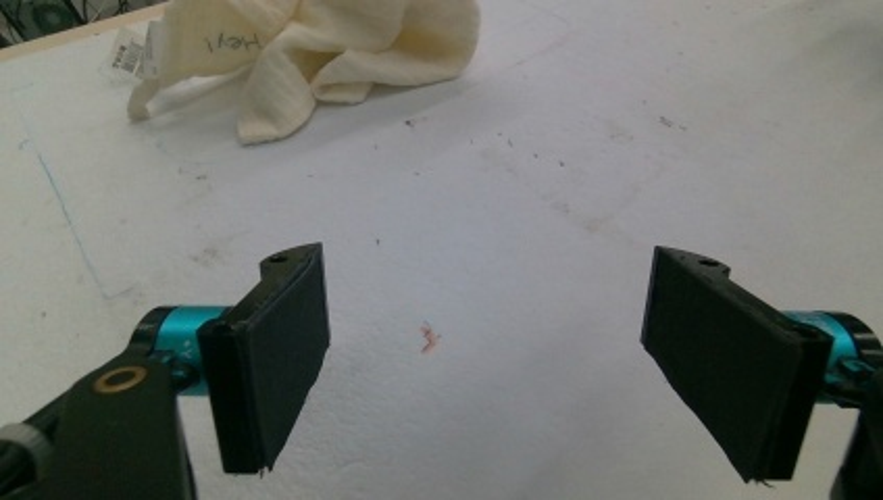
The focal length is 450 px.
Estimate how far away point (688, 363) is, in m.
0.09
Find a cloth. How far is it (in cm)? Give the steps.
Location: (323, 46)
Edge pixels: (159, 71), (461, 71)
Span in the image = 461 - 159 = 302 px
True span ≈ 17.5 cm
Depth = focal length * true span / span in the image = 450 * 17.5 / 302 = 26.1 cm
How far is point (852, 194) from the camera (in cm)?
22.0
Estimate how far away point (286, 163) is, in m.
0.24
